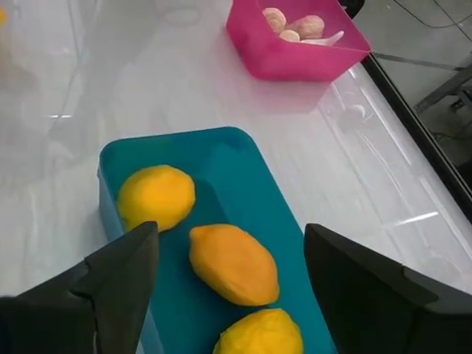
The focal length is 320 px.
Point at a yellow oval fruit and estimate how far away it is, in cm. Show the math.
Position in the image: (265, 333)
Edges: (225, 331), (299, 331)
Size in the image = 299 − 225 = 74 px
Actual size ≈ 5.2 cm
Distance from the camera = focal length × actual size / size in the image = 320 × 5.2 / 74 = 22.5 cm
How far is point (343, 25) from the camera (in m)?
0.47
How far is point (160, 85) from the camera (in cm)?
35.2
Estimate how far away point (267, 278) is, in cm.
22.8
